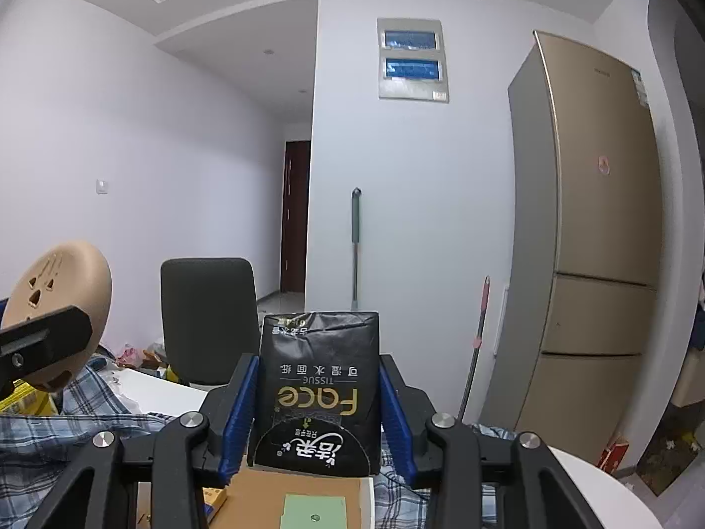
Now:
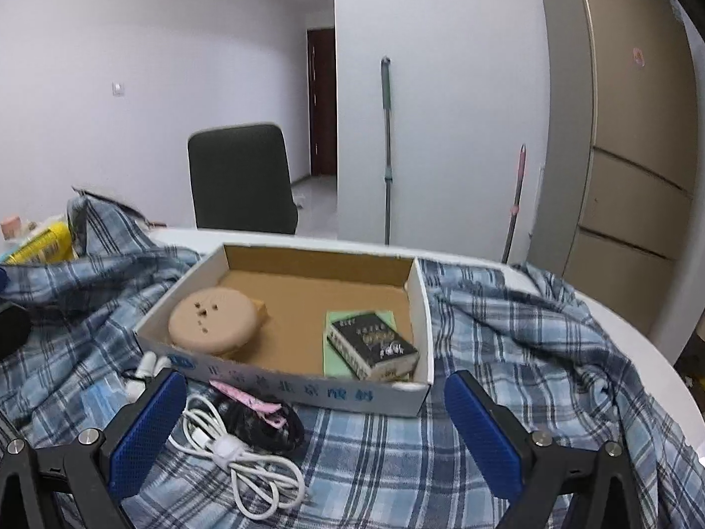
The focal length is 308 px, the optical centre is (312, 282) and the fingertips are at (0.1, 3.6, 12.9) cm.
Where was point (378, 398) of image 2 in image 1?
out of view
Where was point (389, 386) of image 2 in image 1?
out of view
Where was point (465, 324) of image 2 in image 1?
[412, 502]
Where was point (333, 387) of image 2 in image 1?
out of view
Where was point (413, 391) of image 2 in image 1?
out of view
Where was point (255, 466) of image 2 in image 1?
out of view
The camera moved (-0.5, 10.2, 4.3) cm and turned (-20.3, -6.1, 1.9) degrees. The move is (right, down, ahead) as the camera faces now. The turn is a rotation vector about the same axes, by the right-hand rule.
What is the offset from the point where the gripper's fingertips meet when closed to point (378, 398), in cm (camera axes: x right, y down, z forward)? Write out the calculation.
Match in image 1: out of view, so can't triangulate
Depth ≈ 19.8 cm
Right of the camera ≈ 4.6 cm
Down from the camera ≈ 8.1 cm
Offset = (right, down, depth) - fingertips = (4.6, 8.1, 19.8) - (0.1, 3.6, 12.9) = (4.5, 4.5, 6.9) cm
If I closed now, would that point be between the fingertips? no
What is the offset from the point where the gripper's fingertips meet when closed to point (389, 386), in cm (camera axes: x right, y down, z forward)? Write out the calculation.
Match in image 1: out of view, so can't triangulate
Depth ≈ 18.8 cm
Right of the camera ≈ 5.0 cm
Down from the camera ≈ 6.8 cm
Offset = (right, down, depth) - fingertips = (5.0, 6.8, 18.8) - (0.1, 3.6, 12.9) = (4.9, 3.2, 5.9) cm
If I closed now, would that point be between the fingertips? no
